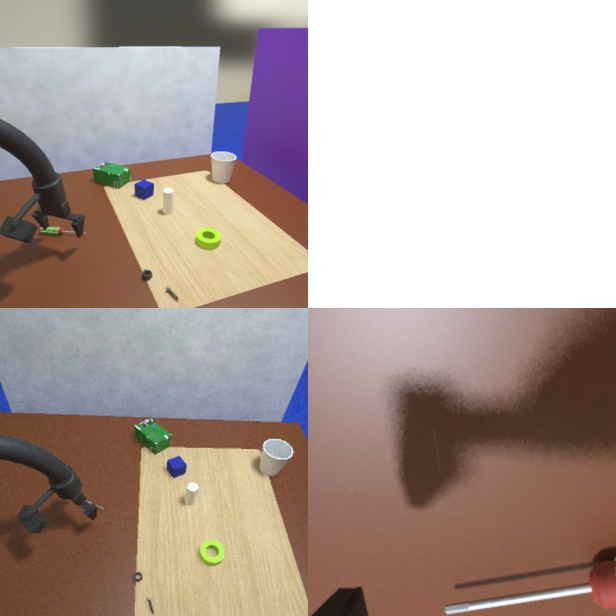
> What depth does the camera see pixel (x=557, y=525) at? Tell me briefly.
From where the picture was taken, pixel (x=557, y=525) is about 15.8 centimeters away.
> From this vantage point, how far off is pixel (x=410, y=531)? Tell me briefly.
The camera is separated from pixel (x=410, y=531) by 16.8 centimeters.
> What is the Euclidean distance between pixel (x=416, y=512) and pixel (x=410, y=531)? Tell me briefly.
Measured point to point, pixel (x=416, y=512) and pixel (x=410, y=531) are 1.1 centimeters apart.
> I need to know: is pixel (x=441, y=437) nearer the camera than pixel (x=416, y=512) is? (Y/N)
Y
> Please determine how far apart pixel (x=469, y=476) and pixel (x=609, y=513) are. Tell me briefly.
The straight-line distance between pixel (x=469, y=476) and pixel (x=609, y=513) is 5.0 centimeters.
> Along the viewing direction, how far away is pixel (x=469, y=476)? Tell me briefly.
The distance between the lens and pixel (x=469, y=476) is 14.8 centimeters.
